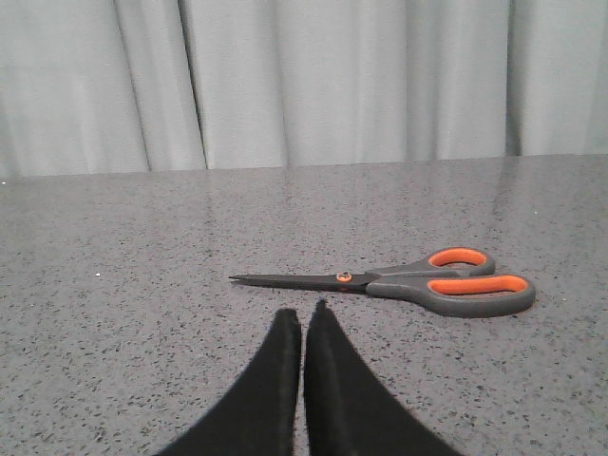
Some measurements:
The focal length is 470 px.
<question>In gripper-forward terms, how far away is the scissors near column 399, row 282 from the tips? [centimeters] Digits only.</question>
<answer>17.4</answer>
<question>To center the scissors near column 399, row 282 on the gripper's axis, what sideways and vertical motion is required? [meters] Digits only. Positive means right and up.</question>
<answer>[+0.065, -0.082]</answer>
